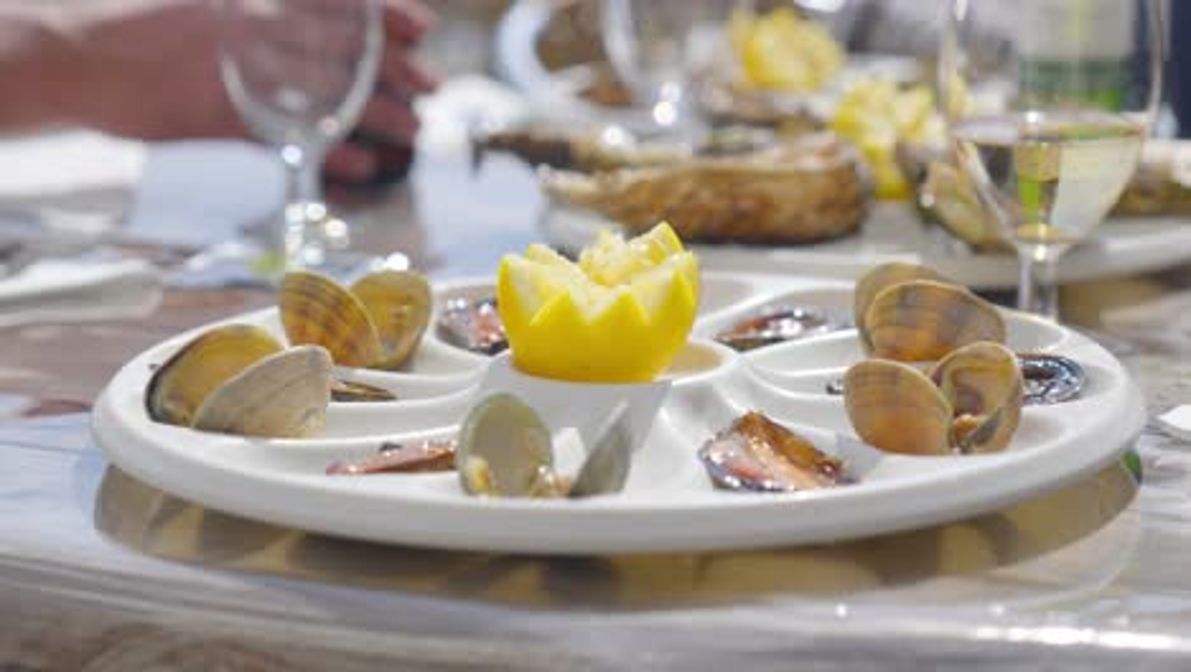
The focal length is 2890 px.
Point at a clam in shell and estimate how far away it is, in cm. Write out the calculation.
Position in the image: (243, 385)
Edge pixels: (148, 385), (329, 388)
Span in pixels = √((329 − 148)² + (388 − 385)²) = 181 px
True span ≈ 5.7 cm
Depth = focal length × true span / span in pixels = 2890 × 5.7 / 181 = 91.0 cm
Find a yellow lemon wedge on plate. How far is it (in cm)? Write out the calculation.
Position in the image: (599, 306)
Edge pixels: (505, 324), (698, 291)
Span in pixels = √((698 − 505)² + (324 − 291)²) = 196 px
True span ≈ 6.4 cm
Depth = focal length × true span / span in pixels = 2890 × 6.4 / 196 = 94.4 cm
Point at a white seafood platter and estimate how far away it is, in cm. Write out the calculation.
Position in the image: (657, 464)
Edge pixels: (115, 456), (1138, 426)
Span in pixels = √((1138 − 115)² + (456 − 426)²) = 1023 px
True span ≈ 30.7 cm
Depth = focal length × true span / span in pixels = 2890 × 30.7 / 1023 = 86.7 cm
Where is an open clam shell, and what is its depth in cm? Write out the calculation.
Position in the image: (530, 454)
Edge pixels: (456, 449), (632, 459)
Span in pixels = √((632 − 456)² + (459 − 449)²) = 176 px
True span ≈ 5.2 cm
Depth = focal length × true span / span in pixels = 2890 × 5.2 / 176 = 85.4 cm
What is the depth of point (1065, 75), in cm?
122.0
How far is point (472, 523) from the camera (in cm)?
81.2
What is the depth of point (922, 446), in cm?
89.0
